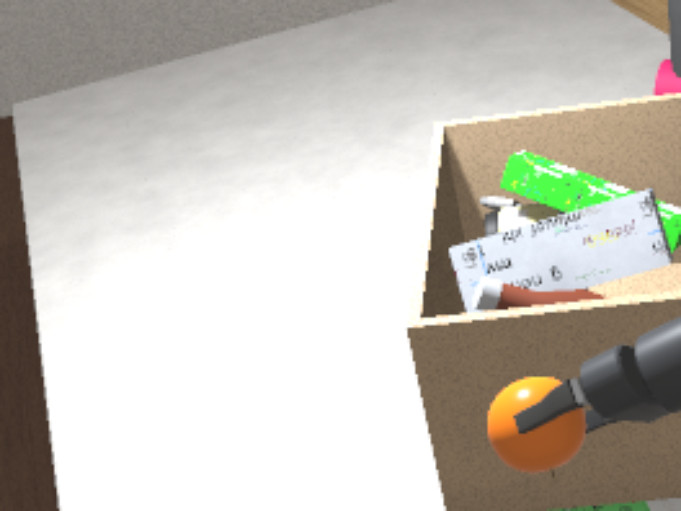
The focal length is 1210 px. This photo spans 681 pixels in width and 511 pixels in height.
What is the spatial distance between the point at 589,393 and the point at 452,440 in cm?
25.1

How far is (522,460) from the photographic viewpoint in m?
0.928

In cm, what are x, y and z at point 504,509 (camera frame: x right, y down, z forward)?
(15.2, 23.6, 113.2)

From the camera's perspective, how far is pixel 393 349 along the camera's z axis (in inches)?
55.12

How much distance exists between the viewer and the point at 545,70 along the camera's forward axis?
1983mm

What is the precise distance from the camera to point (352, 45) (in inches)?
88.69

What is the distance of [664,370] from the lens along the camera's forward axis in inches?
33.78

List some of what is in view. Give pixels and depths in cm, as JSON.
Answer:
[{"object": "box", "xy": [568, 249], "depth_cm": 109.8}]

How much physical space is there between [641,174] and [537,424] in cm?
54.6

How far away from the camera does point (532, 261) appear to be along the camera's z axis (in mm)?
1109

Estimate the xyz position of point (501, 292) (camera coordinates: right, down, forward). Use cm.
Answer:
(14.3, 3.4, 107.6)

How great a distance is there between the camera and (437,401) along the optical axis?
107.4cm

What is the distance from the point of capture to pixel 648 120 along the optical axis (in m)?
1.323
